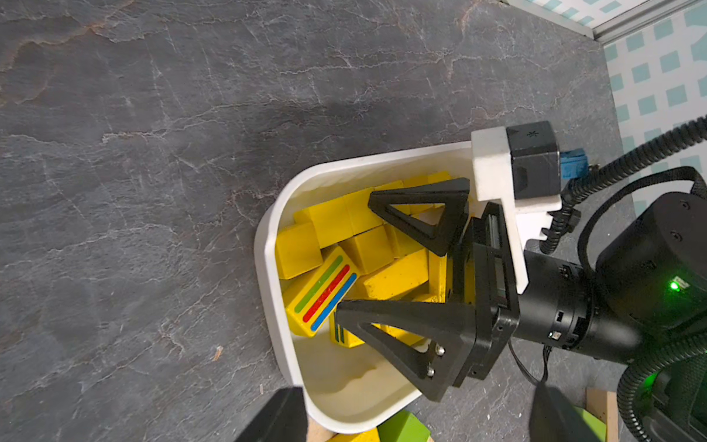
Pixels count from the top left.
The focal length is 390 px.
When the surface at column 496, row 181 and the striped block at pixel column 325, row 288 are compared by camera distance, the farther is the striped block at pixel column 325, row 288.
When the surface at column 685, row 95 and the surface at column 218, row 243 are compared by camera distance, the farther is the surface at column 685, row 95.
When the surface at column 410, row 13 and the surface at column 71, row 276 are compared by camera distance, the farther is the surface at column 410, row 13.
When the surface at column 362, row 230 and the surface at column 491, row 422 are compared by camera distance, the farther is the surface at column 491, row 422.
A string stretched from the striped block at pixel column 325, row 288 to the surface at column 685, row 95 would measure 28.4 inches.
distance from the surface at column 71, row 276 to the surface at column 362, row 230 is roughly 7.0 inches
